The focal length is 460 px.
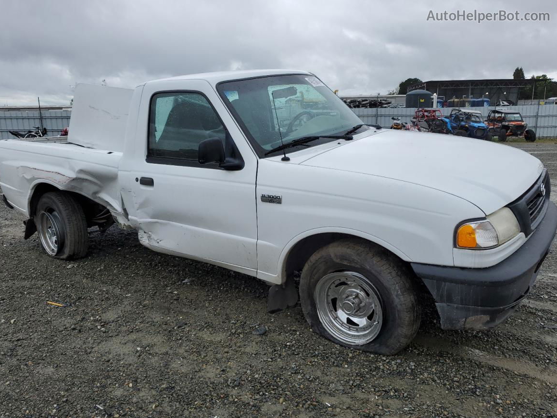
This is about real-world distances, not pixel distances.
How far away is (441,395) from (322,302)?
3.21 feet

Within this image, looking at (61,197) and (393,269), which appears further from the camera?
(61,197)

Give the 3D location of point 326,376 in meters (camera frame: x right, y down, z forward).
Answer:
(0.32, 1.10, 3.03)

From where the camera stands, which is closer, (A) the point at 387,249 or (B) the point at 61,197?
(A) the point at 387,249

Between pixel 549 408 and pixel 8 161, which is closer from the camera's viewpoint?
pixel 549 408

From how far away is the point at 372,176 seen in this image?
9.52 ft

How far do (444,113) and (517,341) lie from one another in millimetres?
26407

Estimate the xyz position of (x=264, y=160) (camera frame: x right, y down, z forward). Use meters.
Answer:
(-0.10, -0.35, 3.33)

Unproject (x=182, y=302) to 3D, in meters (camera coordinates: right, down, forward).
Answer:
(-0.89, 0.86, 4.24)

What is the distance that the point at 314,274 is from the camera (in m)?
3.27

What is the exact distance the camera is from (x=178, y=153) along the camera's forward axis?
388cm

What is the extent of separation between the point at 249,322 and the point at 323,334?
687mm

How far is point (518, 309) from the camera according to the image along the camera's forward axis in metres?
3.84

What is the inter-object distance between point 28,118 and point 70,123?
72.5 feet

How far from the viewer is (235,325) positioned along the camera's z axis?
3.78 m

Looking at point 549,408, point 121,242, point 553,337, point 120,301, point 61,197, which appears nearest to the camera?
point 549,408

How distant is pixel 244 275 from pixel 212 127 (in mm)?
1724

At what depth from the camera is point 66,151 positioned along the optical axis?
4.87 metres

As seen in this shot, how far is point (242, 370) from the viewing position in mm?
3147

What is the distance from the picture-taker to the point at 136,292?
4521mm

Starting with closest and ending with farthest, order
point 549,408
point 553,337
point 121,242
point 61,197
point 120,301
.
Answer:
point 549,408
point 553,337
point 120,301
point 61,197
point 121,242

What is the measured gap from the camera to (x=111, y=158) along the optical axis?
14.6 ft

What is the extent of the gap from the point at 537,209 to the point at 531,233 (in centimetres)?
32
